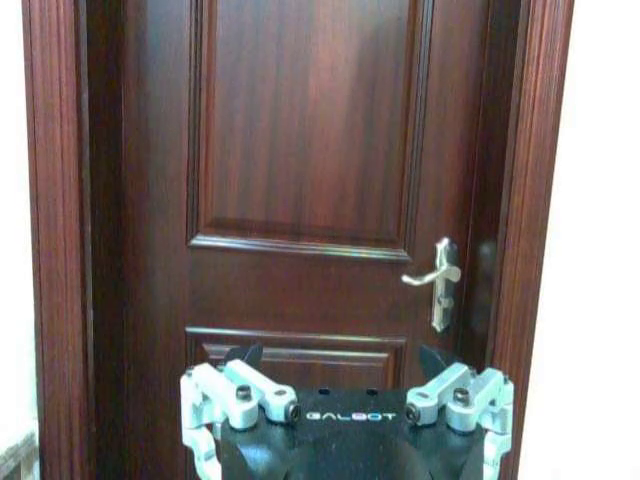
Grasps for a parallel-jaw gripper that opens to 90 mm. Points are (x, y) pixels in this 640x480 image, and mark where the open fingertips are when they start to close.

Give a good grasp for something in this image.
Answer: [[425, 286], [429, 257]]

